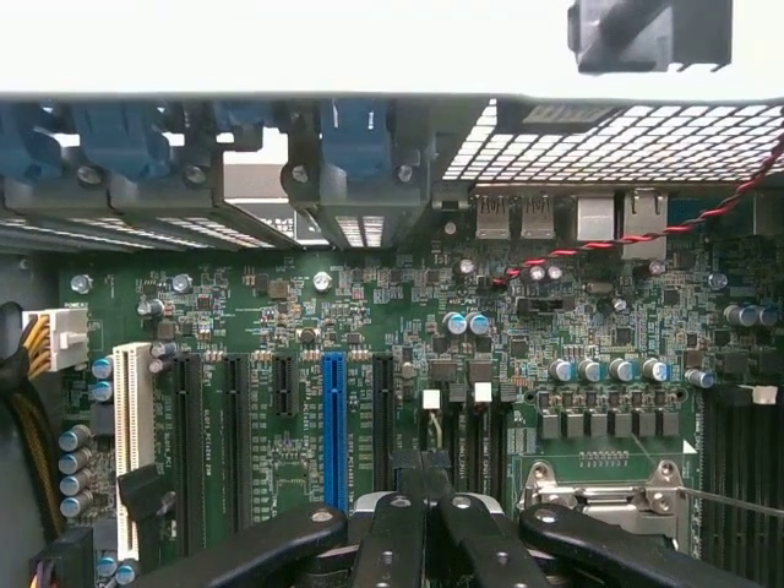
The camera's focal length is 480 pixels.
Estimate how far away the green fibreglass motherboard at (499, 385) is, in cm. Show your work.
Actual span ≈ 26.1 cm
Endpoints: (154, 406), (752, 370)
Apparent span = √((752 - 154)² + (406 - 370)²) = 599 px
Depth = focal length · actual span / apparent span = 480 · 26.1 / 599 = 20.9 cm
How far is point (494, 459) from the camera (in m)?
0.207
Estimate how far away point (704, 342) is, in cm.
21.0
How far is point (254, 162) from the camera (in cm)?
9.7
